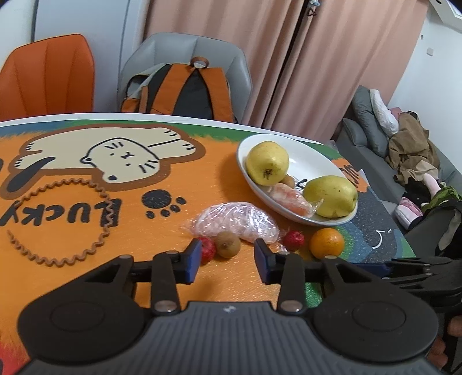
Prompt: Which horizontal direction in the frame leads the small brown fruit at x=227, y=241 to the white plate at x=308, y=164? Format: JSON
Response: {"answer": "right"}

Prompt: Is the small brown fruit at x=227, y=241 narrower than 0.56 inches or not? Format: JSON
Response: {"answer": false}

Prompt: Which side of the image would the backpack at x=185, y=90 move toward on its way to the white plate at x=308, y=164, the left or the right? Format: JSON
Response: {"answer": "right"}

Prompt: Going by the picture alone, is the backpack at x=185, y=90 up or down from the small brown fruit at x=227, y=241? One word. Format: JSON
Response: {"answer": "up"}

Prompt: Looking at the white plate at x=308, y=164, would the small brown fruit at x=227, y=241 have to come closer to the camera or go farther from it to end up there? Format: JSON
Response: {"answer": "farther"}

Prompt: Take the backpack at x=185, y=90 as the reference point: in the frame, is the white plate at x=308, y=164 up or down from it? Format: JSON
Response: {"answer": "down"}

